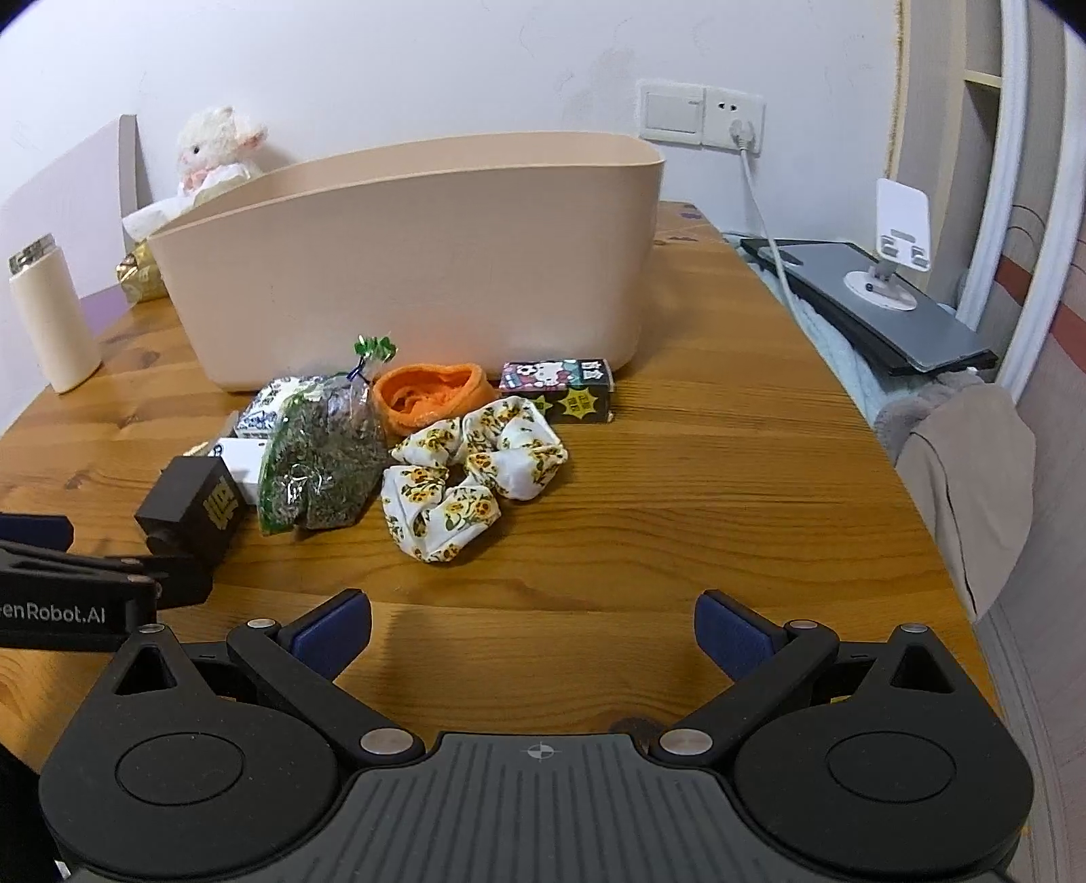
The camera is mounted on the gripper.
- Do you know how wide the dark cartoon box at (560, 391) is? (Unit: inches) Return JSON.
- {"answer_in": 1.2}
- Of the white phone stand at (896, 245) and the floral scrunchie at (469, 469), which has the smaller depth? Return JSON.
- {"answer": "floral scrunchie"}
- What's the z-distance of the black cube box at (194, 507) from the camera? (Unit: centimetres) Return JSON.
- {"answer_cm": 17.2}
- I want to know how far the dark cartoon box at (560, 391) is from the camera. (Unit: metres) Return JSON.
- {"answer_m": 0.232}
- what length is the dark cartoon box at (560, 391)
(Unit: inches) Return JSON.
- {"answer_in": 2.0}
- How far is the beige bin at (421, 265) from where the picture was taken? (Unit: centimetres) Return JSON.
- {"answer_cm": 21.0}
